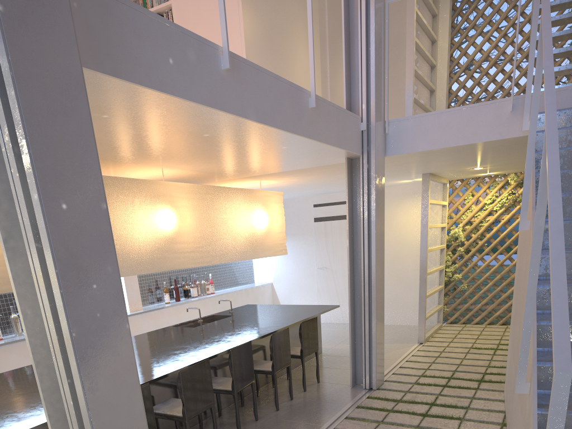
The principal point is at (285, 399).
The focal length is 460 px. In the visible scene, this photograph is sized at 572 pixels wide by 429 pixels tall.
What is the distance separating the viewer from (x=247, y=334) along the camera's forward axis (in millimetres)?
2560

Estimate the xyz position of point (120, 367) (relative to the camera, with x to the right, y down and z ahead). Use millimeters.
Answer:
(-369, -70, 1025)

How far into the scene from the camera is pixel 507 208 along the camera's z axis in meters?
3.85

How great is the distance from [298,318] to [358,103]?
3.95ft

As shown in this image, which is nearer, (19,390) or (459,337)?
(19,390)

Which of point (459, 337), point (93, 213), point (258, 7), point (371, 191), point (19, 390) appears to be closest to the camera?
point (93, 213)

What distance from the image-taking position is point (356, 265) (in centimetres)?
254

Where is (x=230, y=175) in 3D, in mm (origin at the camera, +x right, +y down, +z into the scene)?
(-317, -1290, 2644)

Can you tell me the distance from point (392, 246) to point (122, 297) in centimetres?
367

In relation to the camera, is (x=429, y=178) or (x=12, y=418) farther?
(x=429, y=178)

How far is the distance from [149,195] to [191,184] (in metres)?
0.32

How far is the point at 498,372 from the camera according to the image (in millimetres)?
2814

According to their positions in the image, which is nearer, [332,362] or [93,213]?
[93,213]

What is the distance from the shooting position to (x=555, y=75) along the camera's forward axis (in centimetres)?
246

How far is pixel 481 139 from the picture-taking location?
2.16 m

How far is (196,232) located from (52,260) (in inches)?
67.9

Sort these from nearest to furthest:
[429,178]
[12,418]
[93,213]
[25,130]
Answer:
[25,130] → [93,213] → [12,418] → [429,178]

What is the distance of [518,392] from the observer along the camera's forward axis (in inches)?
48.3

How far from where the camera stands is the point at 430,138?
2.26 meters

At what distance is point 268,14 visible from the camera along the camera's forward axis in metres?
2.66

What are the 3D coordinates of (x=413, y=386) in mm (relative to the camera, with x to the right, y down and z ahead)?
(738, -72, 2670)

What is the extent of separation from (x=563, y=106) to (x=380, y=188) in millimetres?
826

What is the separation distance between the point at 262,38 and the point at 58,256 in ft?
8.33
